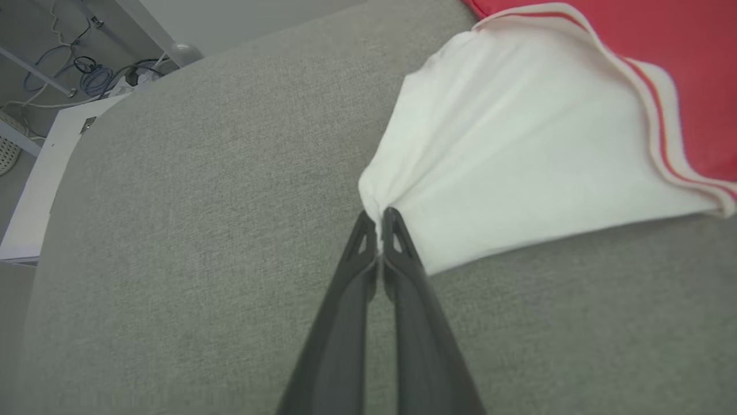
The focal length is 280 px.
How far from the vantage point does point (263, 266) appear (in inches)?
5.88

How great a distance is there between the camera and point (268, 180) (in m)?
0.170

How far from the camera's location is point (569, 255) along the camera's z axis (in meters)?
0.125

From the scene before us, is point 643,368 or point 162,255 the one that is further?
point 162,255

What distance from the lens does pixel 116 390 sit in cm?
14.1

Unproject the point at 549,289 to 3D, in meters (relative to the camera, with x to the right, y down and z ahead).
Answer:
(0.080, 0.040, 0.122)

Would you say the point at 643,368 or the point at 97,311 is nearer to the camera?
the point at 643,368

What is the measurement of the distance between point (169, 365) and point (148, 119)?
190mm

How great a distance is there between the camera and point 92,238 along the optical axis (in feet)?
0.611

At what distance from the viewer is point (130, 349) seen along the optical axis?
0.148 m

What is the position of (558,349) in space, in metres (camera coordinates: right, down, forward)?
(0.080, 0.063, 0.113)

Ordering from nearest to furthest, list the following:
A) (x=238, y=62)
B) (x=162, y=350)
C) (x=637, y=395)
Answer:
(x=637, y=395), (x=162, y=350), (x=238, y=62)

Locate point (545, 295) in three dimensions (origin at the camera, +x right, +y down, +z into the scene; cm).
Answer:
(7.8, 4.3, 12.1)

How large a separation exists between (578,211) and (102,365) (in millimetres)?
259

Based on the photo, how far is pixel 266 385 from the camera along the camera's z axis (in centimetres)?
12.8

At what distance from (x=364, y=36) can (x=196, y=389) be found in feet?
0.803

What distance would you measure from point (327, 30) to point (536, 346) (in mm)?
248

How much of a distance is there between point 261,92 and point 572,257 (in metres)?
0.215

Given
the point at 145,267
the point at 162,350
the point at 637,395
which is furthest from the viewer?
the point at 145,267

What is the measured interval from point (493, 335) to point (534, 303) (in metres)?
0.023

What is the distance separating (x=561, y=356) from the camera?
0.112 m

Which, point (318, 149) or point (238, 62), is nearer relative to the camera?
point (318, 149)

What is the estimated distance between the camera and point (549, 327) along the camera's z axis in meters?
0.117
